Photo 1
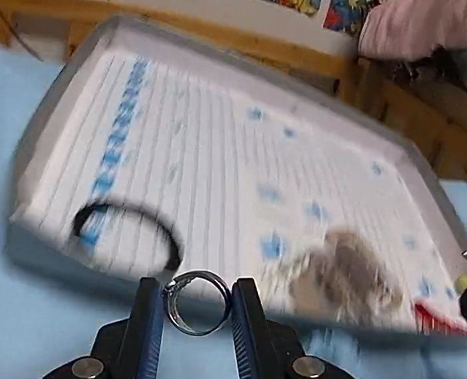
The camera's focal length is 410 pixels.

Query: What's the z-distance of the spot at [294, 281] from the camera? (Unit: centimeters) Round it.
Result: ~23 cm
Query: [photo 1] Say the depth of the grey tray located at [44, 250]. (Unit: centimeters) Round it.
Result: ~16 cm
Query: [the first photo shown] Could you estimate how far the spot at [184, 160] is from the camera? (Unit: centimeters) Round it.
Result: ~27 cm
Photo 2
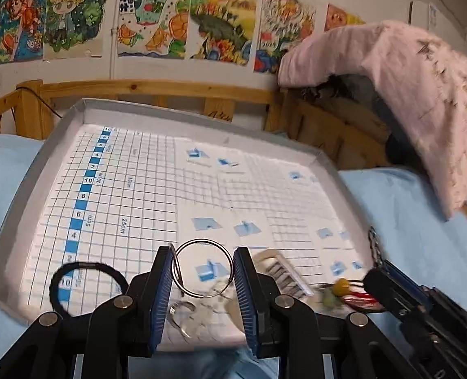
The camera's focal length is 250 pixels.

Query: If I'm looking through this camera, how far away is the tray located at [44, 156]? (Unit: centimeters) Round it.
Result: ~17 cm
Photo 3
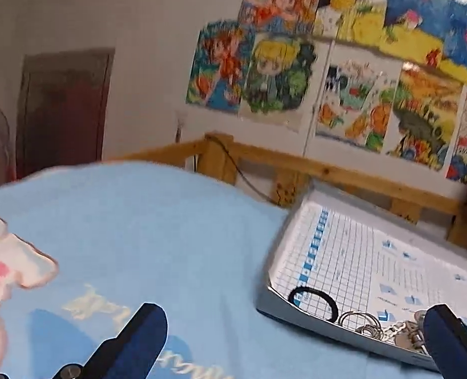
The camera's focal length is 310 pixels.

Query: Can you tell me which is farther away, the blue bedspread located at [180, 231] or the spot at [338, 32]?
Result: the spot at [338, 32]
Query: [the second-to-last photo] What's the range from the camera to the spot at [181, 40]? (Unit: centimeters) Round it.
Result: ~81 cm
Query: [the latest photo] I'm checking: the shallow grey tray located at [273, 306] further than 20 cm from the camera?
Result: yep
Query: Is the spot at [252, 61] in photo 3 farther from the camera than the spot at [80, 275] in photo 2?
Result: yep
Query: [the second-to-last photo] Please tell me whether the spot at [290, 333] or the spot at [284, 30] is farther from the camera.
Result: the spot at [284, 30]
